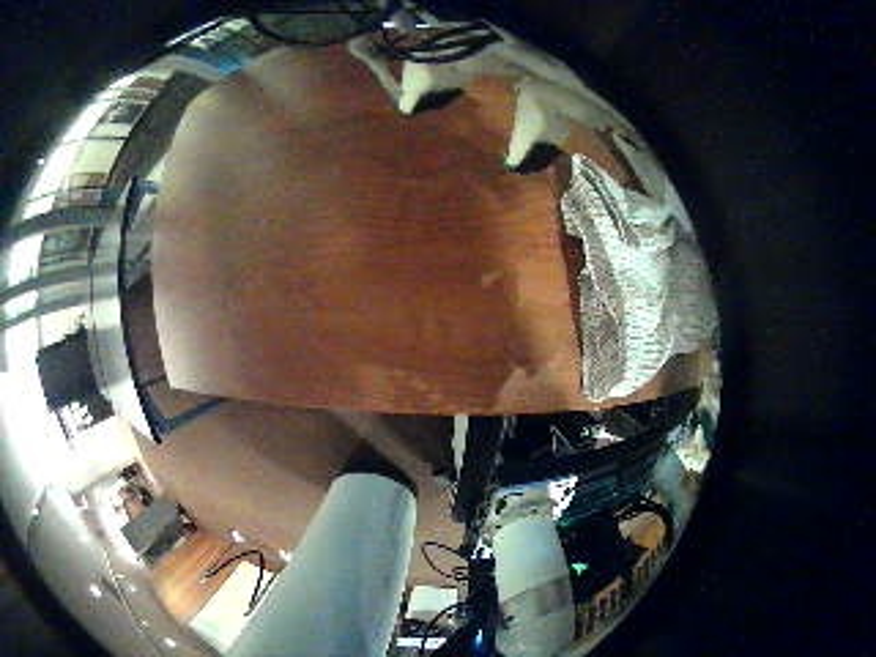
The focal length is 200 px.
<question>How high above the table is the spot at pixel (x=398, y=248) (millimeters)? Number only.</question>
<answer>0</answer>
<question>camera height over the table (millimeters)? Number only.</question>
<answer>142</answer>
